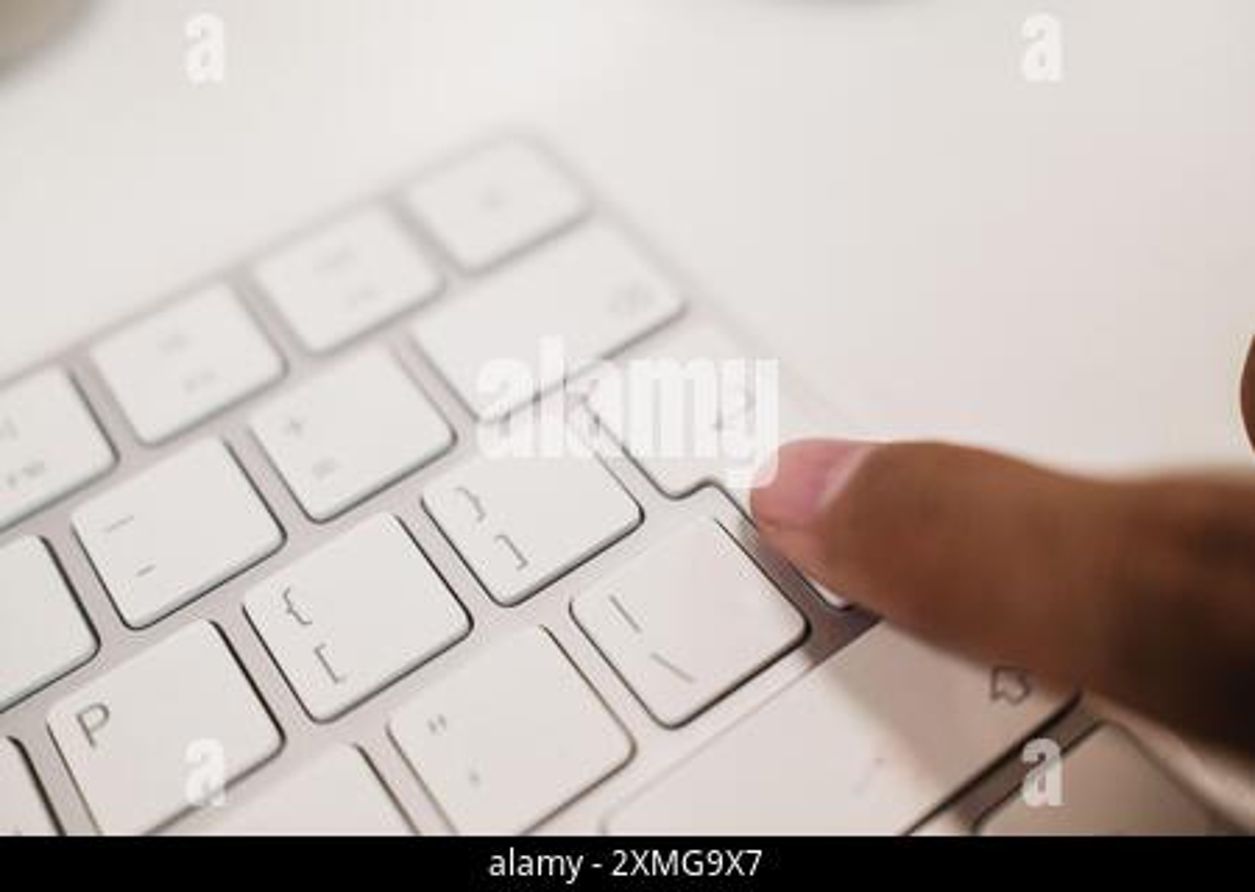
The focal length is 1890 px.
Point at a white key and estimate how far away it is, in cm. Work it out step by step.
Position in the image: (849, 748)
Opposite edges: (609, 826), (1061, 698)
Span in the image = √((1061 - 609)² + (826 - 698)²) = 470 px
Actual span ≈ 3.9 cm
Distance = focal length × actual span / span in the image = 1890 × 3.9 / 470 = 15.7 cm
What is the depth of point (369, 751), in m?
0.159
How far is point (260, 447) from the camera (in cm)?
17.6
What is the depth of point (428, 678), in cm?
16.2
